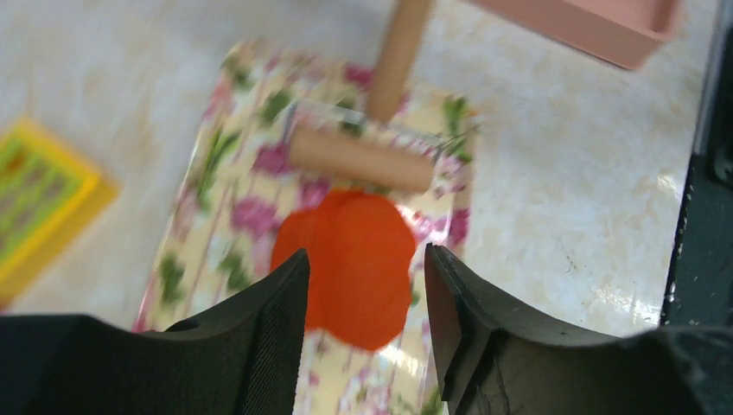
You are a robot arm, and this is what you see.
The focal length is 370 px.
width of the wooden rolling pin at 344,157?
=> The wooden rolling pin at 344,157 is approximately 0.027 m in width.
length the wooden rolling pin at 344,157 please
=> Judging from the image, the wooden rolling pin at 344,157 is about 0.105 m long.
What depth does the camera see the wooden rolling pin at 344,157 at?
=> The estimated depth of the wooden rolling pin at 344,157 from the camera is 0.264 m.
